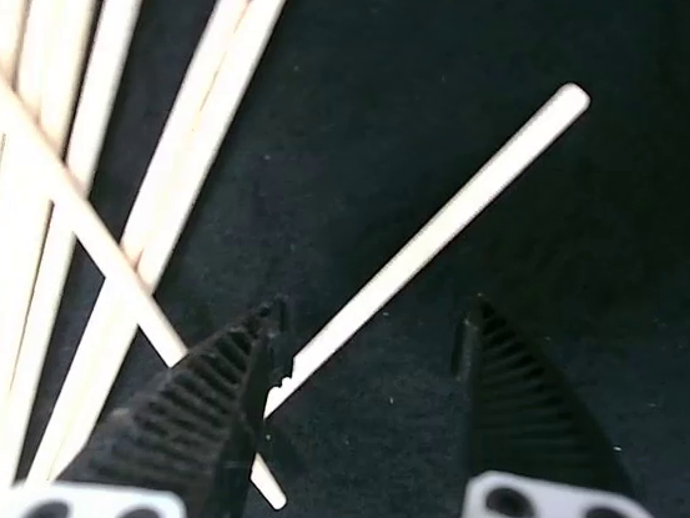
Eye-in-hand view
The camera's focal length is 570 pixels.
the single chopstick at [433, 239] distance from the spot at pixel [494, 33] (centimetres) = 5
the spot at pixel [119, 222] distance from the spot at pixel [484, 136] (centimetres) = 9
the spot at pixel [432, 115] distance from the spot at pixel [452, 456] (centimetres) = 9
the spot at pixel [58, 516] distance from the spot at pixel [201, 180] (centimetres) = 7
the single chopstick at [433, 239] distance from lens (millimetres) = 131
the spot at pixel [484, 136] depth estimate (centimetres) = 12
